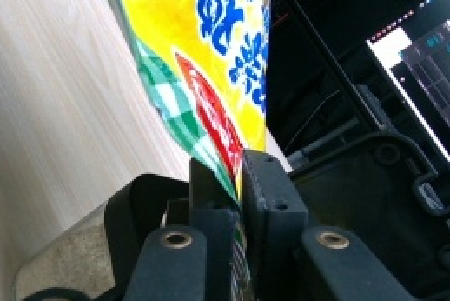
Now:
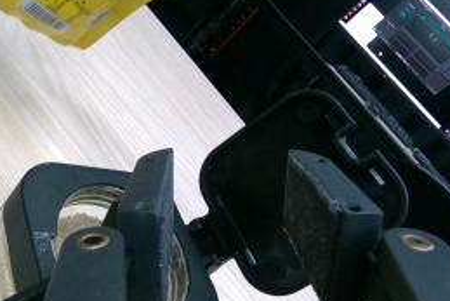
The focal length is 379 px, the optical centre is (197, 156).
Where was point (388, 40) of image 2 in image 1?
[412, 67]
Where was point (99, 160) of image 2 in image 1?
[146, 158]
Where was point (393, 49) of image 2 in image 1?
[416, 76]
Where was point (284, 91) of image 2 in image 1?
[300, 101]
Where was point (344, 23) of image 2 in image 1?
[371, 43]
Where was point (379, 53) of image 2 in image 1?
[401, 78]
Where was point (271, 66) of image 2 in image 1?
[291, 75]
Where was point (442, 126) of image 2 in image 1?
out of view
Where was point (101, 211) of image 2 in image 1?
hidden
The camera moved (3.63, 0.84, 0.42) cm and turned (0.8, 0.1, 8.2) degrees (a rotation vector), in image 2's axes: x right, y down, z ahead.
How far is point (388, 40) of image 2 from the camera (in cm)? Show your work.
Match in image 1: (412, 67)
Lens distortion: small
With the camera's turn undone = (412, 67) rotated by (-0.8, -0.1, -8.2) degrees = (396, 43)
Disparity in x = 396 − 388 = 8 px, too small to triangulate
Estimated depth ≈ 157.4 cm
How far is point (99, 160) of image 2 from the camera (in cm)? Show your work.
Match in image 1: (146, 158)
Lens distortion: small
With the camera's turn undone = (146, 158) rotated by (-0.8, -0.1, -8.2) degrees = (146, 171)
Disparity in x = 146 − 99 = 47 px
Pixels from centre = 146 − 197 = -51 px
Depth = (focal length × move right − pixels from centre × move ahead) ÷ disparity = (379 × 3.63 − (-51) × 0.42) ÷ 47 = (1375.77 − (-21.42)) ÷ 47 = 1397.19 ÷ 47 = 29.7 cm
